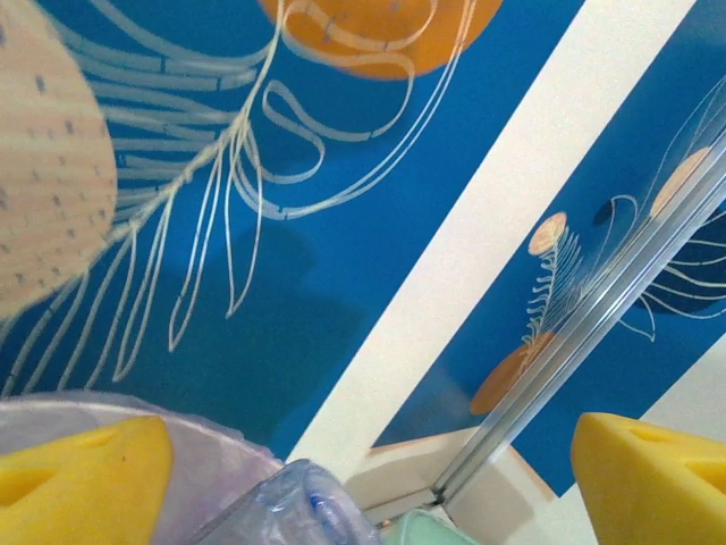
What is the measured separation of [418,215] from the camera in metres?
0.319

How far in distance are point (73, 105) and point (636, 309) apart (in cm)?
65.9

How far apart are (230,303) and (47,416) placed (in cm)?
11.0

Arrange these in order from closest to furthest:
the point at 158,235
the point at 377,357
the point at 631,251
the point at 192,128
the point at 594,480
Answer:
the point at 594,480
the point at 192,128
the point at 158,235
the point at 377,357
the point at 631,251

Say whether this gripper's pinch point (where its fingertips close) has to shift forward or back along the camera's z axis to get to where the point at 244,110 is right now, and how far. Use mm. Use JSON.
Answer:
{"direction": "forward", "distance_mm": 114}

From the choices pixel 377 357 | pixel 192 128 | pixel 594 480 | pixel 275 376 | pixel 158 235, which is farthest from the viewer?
pixel 377 357

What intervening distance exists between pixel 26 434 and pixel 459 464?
66.6 centimetres

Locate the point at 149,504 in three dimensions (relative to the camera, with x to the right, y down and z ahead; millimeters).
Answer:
(-42, 45, 86)

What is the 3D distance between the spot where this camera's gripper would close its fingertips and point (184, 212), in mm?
169

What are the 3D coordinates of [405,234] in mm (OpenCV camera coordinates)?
(30, -27, 324)

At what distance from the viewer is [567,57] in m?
0.308

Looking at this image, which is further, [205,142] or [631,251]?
[631,251]

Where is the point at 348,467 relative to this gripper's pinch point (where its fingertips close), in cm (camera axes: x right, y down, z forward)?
(-1.9, 19.0, 41.8)

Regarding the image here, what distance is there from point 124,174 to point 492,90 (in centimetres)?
22.3

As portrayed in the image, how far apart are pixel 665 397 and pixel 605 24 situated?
0.478m

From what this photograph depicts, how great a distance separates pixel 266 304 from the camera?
0.949 ft

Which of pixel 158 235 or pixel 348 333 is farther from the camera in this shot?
pixel 348 333

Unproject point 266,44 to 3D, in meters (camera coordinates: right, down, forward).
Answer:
(-0.043, -0.100, 0.196)

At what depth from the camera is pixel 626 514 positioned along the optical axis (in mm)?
76

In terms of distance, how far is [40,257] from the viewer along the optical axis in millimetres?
195

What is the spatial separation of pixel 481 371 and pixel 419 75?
16.20 inches

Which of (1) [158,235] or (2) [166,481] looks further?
(1) [158,235]

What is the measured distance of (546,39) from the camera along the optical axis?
0.939 feet

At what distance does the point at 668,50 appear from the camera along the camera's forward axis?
0.370 m

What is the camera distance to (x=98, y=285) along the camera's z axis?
0.716 feet

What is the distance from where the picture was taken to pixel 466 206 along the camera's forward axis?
1.129ft

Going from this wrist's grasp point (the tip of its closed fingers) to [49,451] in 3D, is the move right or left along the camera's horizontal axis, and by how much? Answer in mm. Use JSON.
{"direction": "left", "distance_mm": 55}
